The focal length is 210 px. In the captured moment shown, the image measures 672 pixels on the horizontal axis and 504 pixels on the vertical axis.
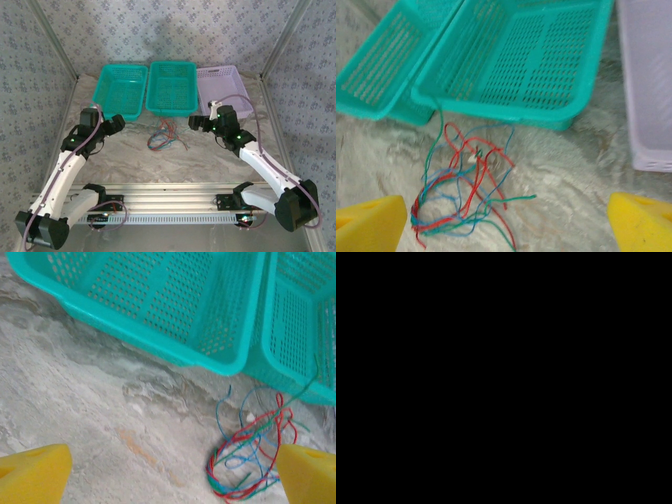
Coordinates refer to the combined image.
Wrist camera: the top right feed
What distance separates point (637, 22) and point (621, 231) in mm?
371

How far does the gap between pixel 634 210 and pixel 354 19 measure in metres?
0.89

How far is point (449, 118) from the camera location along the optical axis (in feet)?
1.34

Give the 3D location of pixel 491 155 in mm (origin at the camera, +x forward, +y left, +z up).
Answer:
(330, 20, -47)

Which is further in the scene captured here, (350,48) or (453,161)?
(350,48)

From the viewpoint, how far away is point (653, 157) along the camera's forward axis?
172mm

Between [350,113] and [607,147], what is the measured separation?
424mm

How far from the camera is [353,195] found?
41.4 centimetres

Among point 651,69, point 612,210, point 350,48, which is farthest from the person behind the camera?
point 350,48

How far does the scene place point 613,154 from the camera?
26.1 centimetres

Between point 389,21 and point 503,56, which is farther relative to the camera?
point 389,21

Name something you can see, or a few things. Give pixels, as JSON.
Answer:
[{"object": "cables", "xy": [464, 183]}]

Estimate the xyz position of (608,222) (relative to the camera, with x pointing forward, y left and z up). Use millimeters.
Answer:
(230, -117, -109)

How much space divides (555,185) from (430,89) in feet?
0.79

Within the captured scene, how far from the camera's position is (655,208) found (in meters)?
0.07

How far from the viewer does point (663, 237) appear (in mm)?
64

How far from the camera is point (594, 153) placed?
27.0 centimetres

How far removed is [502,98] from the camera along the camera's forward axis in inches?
14.70
